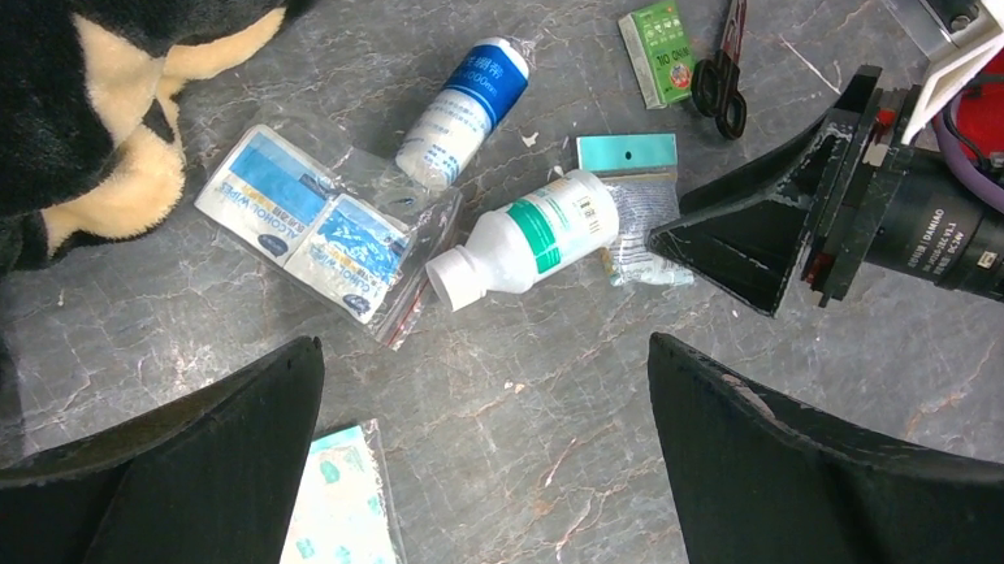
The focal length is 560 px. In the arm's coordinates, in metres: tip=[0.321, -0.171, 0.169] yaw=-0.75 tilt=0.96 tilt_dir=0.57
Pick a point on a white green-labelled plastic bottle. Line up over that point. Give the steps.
White green-labelled plastic bottle: pixel (532, 235)
Where the gripper would land: (387, 320)
Offset right in the picture ≈ 0.065 m
Offset up in the picture ≈ 0.042 m
Picture right, in the arm's axes = (cos(yaw), sin(yaw)) = (cos(-0.75), sin(-0.75)) = (0.732, -0.682)
Picture up, in the arm's axes = (-sin(yaw), cos(yaw)) = (0.682, 0.732)
Move = offset right * picture right + offset up * picture up = 0.065 * (0.732, -0.682) + 0.042 * (0.682, 0.732) = (0.076, -0.014) m
New position = tip + move = (0.321, -0.171) + (0.076, -0.014) = (0.397, -0.185) m
Distance to move = sqrt(0.076^2 + (-0.014)^2) = 0.077 m
Lined up already (within 0.02 m)? 0.077 >= 0.02, so no
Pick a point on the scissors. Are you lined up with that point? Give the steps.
Scissors: pixel (721, 102)
Where the gripper would land: (387, 320)
Offset right in the picture ≈ 0.208 m
Offset up in the picture ≈ 0.133 m
Picture right, in the arm's axes = (cos(yaw), sin(yaw)) = (cos(-0.75), sin(-0.75)) = (0.732, -0.682)
Picture up, in the arm's axes = (-sin(yaw), cos(yaw)) = (0.682, 0.732)
Move = offset right * picture right + offset up * picture up = 0.208 * (0.732, -0.682) + 0.133 * (0.682, 0.732) = (0.243, -0.045) m
New position = tip + move = (0.321, -0.171) + (0.243, -0.045) = (0.564, -0.216) m
Distance to move = sqrt(0.243^2 + (-0.045)^2) = 0.247 m
Lined up (within 0.02 m)? 0.247 >= 0.02, so no
